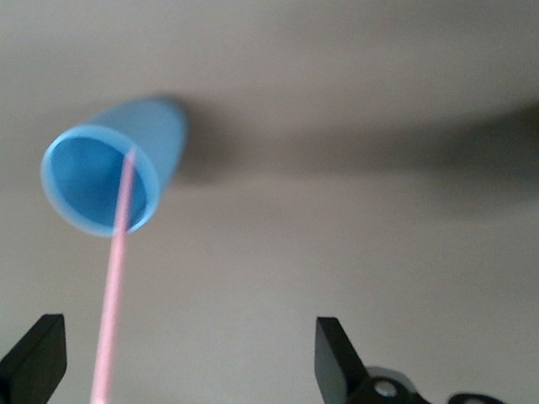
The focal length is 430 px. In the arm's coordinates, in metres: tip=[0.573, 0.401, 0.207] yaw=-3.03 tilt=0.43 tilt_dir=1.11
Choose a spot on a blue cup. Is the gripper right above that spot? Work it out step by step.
Blue cup: pixel (112, 176)
Going straight down, the gripper lands at: (267, 132)
Gap right in the image: about -0.101 m
Gap up in the image: about -0.013 m
Image right, in the arm's axes = (cos(yaw), sin(yaw)) = (cos(-3.03), sin(-3.03)) = (-0.994, -0.111)
Image up, in the arm's axes = (-sin(yaw), cos(yaw)) = (0.111, -0.994)
Move = gap right * image right + gap up * image up = -0.101 * (-0.994, -0.111) + (-0.013) * (0.111, -0.994) = (0.099, 0.024) m
New position = tip + move = (0.573, 0.401) + (0.099, 0.024) = (0.672, 0.425) m
Length of the move = sqrt(0.099^2 + 0.024^2) = 0.102 m
Lined up (within 0.02 m)? 0.102 >= 0.02, so no
